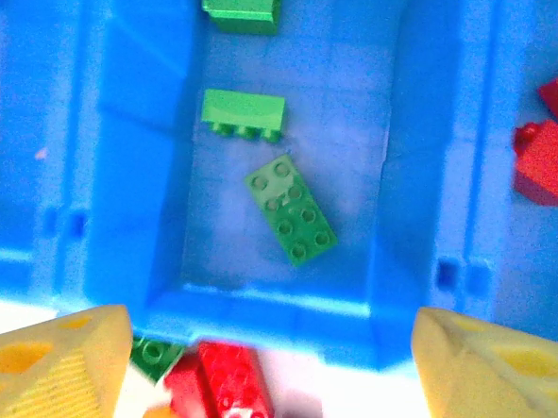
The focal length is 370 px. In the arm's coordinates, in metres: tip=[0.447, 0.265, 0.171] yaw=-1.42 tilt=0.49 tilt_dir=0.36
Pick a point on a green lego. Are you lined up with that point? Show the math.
Green lego: pixel (248, 113)
Spot straight below the gripper: (294, 249)
Gap right in the image ≈ -0.026 m
Gap up in the image ≈ 0.080 m
Image right, in the arm's axes = (cos(yaw), sin(yaw)) = (cos(-1.42), sin(-1.42)) = (0.150, -0.989)
Image up, in the arm's axes = (-sin(yaw), cos(yaw)) = (0.989, 0.150)
Move = gap right × image right + gap up × image up = -0.026 × (0.150, -0.989) + 0.080 × (0.989, 0.150) = (0.075, 0.038) m
Target = tip + move = (0.447, 0.265) + (0.075, 0.038) = (0.522, 0.303) m
Distance to move = √(0.075² + 0.038²) = 0.084 m
Lined up (within 0.02 m)? 0.084 ≥ 0.02, so no
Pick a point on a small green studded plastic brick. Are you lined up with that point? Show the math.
Small green studded plastic brick: pixel (284, 200)
Spot straight below the gripper: (294, 249)
Gap right in the image ≈ -0.007 m
Gap up in the image ≈ 0.029 m
Image right, in the arm's axes = (cos(yaw), sin(yaw)) = (cos(-1.42), sin(-1.42)) = (0.150, -0.989)
Image up, in the arm's axes = (-sin(yaw), cos(yaw)) = (0.989, 0.150)
Move = gap right × image right + gap up × image up = -0.007 × (0.150, -0.989) + 0.029 × (0.989, 0.150) = (0.028, 0.011) m
Target = tip + move = (0.447, 0.265) + (0.028, 0.011) = (0.475, 0.276) m
Distance to move = √(0.028² + 0.011²) = 0.030 m
Lined up (within 0.02 m)? 0.030 ≥ 0.02, so no
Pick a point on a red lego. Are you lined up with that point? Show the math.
Red lego: pixel (543, 144)
Spot straight below the gripper: (294, 249)
Gap right in the image ≈ 0.132 m
Gap up in the image ≈ 0.061 m
Image right, in the arm's axes = (cos(yaw), sin(yaw)) = (cos(-1.42), sin(-1.42)) = (0.150, -0.989)
Image up, in the arm's axes = (-sin(yaw), cos(yaw)) = (0.989, 0.150)
Move = gap right × image right + gap up × image up = 0.132 × (0.150, -0.989) + 0.061 × (0.989, 0.150) = (0.080, -0.121) m
Target = tip + move = (0.447, 0.265) + (0.080, -0.121) = (0.527, 0.144) m
Distance to move = √(0.080² + (-0.121)²) = 0.145 m
Lined up (within 0.02 m)? 0.145 ≥ 0.02, so no
